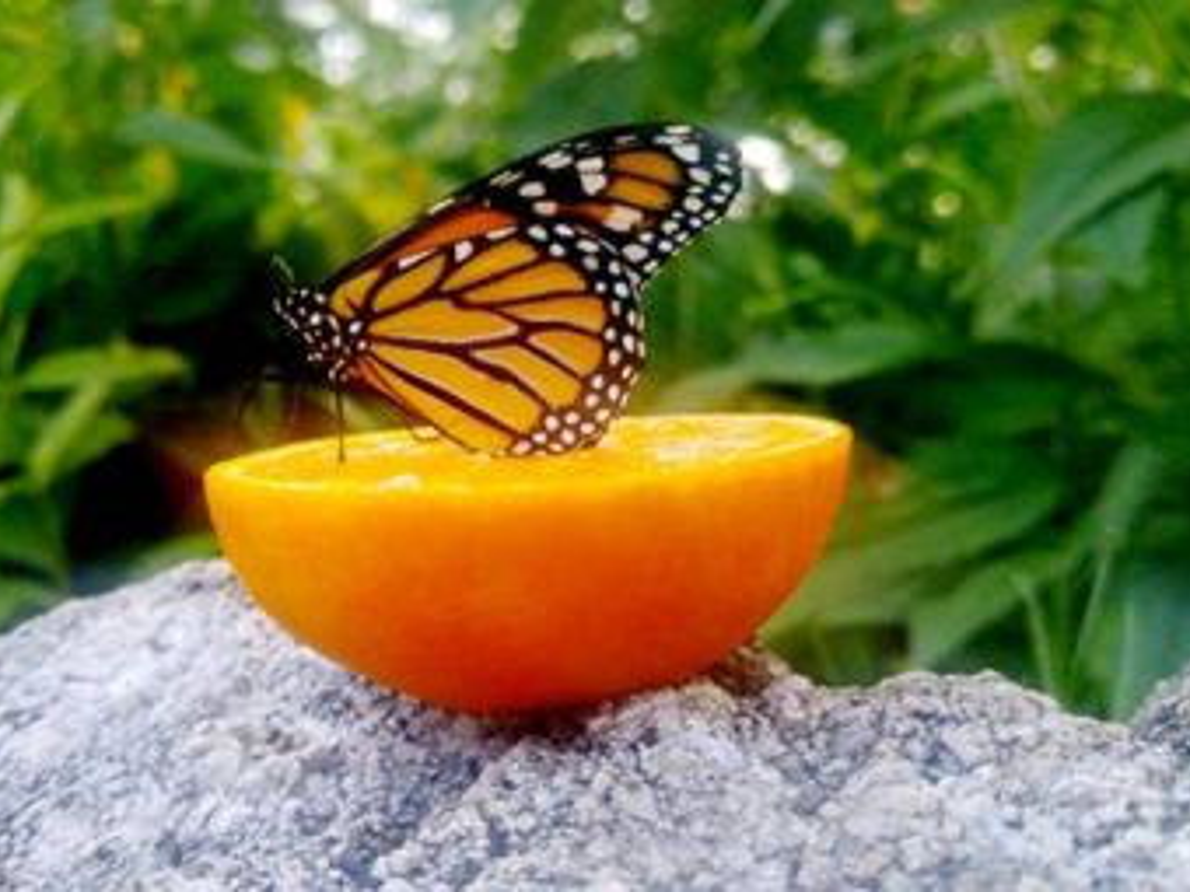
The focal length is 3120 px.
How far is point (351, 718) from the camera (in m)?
0.361
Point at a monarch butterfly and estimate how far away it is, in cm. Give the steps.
Location: (519, 288)
Opposite edges: (337, 390), (736, 159)
Size in the image = sqrt((736 - 337)**2 + (390 - 159)**2) = 461 px
Physical size ~ 5.6 cm
Depth = focal length * physical size / size in the image = 3120 * 5.6 / 461 = 37.9 cm
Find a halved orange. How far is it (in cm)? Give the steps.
Location: (537, 550)
Opposite edges: (236, 564), (831, 522)
Size in the image = sqrt((831 - 236)**2 + (564 - 522)**2) = 596 px
Physical size ~ 6.4 cm
Depth = focal length * physical size / size in the image = 3120 * 6.4 / 596 = 33.5 cm
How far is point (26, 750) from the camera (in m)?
0.377
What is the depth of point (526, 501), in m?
0.329
